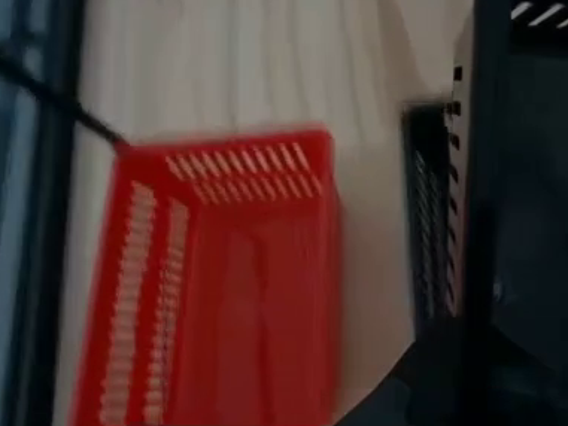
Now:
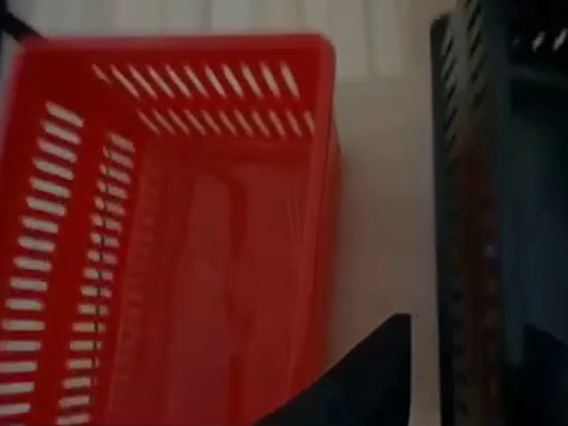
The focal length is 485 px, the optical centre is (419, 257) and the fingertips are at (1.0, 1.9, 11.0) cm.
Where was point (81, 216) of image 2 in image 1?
[154, 272]
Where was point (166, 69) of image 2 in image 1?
[215, 156]
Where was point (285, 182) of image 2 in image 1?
[297, 230]
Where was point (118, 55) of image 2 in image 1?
[183, 151]
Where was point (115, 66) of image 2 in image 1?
[180, 158]
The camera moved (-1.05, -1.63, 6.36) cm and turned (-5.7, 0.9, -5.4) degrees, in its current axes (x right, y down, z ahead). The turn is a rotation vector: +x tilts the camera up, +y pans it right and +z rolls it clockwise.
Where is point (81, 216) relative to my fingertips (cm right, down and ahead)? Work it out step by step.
In image 1: (154, 272)
Lens distortion: small
Corrected for the turn = (154, 272) rotated by (5.7, -0.9, 5.4) degrees = (145, 198)
Shift in x = 145 - 81 = 64 px
Pixels from centre = 145 - 419 = -274 px
Depth = (focal length × move right - pixels from centre × move ahead) / shift = (485 × (-1.05) - (-274) × 6.36) / 64 = (-509.25 - (-1742.64)) / 64 = 1233.39 / 64 = 19.3 cm
Right of the camera ≈ -13.7 cm
Down from the camera ≈ -1.6 cm
From the fingertips = (right, down, depth) - fingertips = (-13.7, -1.6, 19.3) - (1.0, 1.9, 11.0) = (-14.7, -3.5, 8.3) cm
Between the fingers? no
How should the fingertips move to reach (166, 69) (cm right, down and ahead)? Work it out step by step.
In image 1: (215, 156)
Lens distortion: small
Corrected for the turn = (215, 156) rotated by (5.7, -0.9, 5.4) degrees = (213, 84)
Shift in x = 213 - 166 = 47 px
Pixels from centre = 213 - 419 = -206 px
Depth = (focal length × move right - pixels from centre × move ahead) / shift = (485 × (-1.05) - (-206) × 6.36) / 47 = (-509.25 - (-1310.16)) / 47 = 800.91 / 47 = 17.0 cm
Right of the camera ≈ -9.0 cm
Down from the camera ≈ -6.7 cm
From the fingertips = (right, down, depth) - fingertips = (-9.0, -6.7, 17.0) - (1.0, 1.9, 11.0) = (-10.0, -8.6, 6.0) cm
Between the fingers? no
